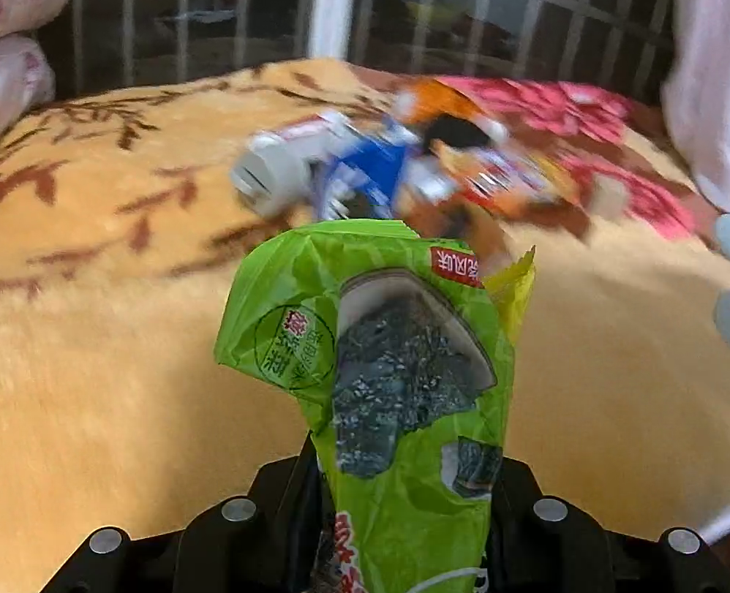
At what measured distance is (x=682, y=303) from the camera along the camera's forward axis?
11.44 inches

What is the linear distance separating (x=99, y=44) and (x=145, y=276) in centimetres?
73.1

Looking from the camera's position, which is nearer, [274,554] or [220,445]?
[274,554]

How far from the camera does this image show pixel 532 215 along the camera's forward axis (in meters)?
0.380

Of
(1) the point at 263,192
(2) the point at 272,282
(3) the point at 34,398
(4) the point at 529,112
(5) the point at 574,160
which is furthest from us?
(4) the point at 529,112

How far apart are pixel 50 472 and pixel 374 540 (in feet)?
0.453

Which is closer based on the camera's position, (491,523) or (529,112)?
(491,523)

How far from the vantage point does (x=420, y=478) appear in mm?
65

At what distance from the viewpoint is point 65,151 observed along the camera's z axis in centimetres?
35.5

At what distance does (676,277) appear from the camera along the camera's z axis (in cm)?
32.4

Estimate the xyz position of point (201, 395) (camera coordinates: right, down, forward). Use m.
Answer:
(-0.064, 0.038, 0.165)

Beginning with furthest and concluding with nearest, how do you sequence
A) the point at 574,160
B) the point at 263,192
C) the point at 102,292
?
1. the point at 574,160
2. the point at 263,192
3. the point at 102,292

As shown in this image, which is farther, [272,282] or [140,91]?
[140,91]

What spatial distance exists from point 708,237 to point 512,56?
0.579 meters

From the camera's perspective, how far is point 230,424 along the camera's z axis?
0.157 m

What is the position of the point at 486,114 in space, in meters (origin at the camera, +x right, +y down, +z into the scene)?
(0.120, -0.186, 0.420)

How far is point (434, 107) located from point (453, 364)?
0.387 meters

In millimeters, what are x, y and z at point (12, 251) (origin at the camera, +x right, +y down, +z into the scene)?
(-258, -37, 253)

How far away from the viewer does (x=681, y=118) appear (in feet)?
1.847

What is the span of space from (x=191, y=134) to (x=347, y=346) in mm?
439

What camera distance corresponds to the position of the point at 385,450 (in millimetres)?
65

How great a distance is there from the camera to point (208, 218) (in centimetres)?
30.3

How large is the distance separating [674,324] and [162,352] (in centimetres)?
31.9
